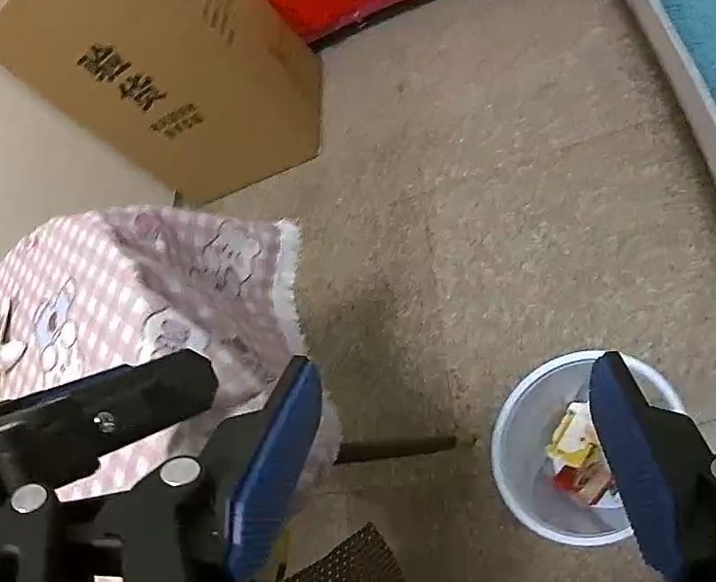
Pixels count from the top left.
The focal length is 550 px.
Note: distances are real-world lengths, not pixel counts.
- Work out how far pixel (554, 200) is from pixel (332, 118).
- 25.9 inches
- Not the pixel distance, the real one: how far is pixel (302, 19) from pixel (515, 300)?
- 37.3 inches
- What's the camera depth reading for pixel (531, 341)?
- 37.4 inches
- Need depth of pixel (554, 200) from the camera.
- 39.6 inches
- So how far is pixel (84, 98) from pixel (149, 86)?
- 7.0 inches
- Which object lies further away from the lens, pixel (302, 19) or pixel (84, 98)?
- Pixel (302, 19)
